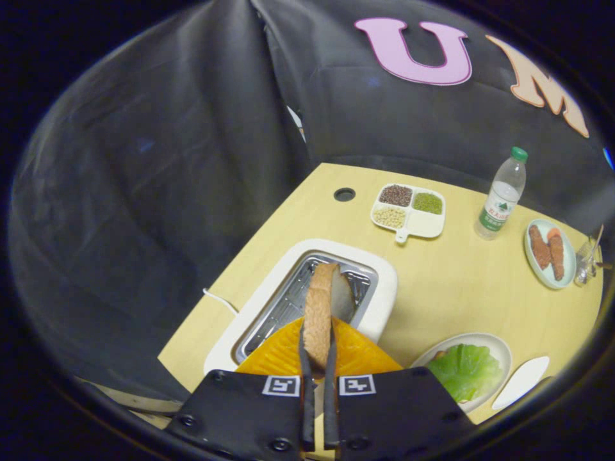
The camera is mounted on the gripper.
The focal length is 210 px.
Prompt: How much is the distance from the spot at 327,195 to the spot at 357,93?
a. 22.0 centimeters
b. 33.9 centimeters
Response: b

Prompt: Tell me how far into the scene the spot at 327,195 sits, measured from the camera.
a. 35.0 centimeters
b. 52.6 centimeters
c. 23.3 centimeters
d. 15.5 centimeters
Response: b

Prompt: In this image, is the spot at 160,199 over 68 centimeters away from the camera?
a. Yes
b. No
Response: b

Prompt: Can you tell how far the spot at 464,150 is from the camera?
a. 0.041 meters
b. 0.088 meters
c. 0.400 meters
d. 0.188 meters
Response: c

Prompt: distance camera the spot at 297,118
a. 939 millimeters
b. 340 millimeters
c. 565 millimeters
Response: c

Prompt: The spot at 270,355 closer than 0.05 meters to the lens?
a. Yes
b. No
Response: b

